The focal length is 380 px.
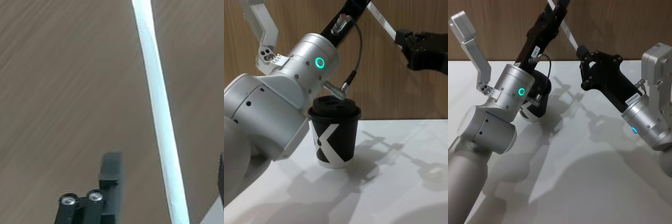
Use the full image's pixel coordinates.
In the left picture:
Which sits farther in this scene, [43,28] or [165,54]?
[165,54]

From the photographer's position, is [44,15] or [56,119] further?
[56,119]

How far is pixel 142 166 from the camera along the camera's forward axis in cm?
49.7

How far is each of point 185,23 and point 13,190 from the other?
24.7 cm

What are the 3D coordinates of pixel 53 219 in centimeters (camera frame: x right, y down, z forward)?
(-6.3, 11.8, 43.6)

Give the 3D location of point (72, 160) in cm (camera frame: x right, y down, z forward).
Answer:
(-4.1, 5.0, 40.7)

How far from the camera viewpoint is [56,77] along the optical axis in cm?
34.0

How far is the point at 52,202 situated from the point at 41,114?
117 millimetres

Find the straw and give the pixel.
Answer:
(159, 108)

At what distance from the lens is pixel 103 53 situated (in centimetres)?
36.2

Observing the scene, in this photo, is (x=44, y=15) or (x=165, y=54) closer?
(x=44, y=15)

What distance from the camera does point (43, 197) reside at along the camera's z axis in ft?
1.338

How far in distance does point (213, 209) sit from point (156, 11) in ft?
1.396

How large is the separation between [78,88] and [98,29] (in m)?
0.059

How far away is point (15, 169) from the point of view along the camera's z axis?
0.362m

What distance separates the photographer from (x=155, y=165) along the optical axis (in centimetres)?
51.7

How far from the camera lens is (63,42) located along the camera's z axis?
1.070 ft

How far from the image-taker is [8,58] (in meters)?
0.301
